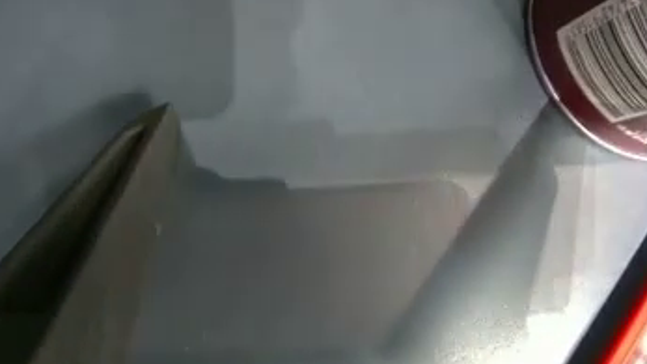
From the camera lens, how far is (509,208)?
14.4 centimetres

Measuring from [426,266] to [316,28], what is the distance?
2.37 inches

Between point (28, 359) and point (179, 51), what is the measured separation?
0.080 metres

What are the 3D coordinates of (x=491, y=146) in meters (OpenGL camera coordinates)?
(0.040, 0.008, -0.145)

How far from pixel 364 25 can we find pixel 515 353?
0.278 feet

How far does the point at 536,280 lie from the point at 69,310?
0.103 m

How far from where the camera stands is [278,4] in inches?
5.56

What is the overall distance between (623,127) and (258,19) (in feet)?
0.287

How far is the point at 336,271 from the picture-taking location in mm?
138

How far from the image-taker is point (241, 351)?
0.134m

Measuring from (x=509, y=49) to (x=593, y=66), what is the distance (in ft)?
0.078

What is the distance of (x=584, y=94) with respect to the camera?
0.450 feet

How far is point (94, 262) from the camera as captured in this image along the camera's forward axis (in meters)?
0.091

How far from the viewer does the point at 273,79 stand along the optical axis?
0.458ft

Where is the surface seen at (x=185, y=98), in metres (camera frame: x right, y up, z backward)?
(-0.030, 0.018, -0.137)

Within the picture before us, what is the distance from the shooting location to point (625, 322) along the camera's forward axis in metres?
0.147

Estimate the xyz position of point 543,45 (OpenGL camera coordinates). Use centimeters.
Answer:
(5.3, 3.3, -14.3)

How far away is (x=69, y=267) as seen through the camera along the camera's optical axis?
93mm
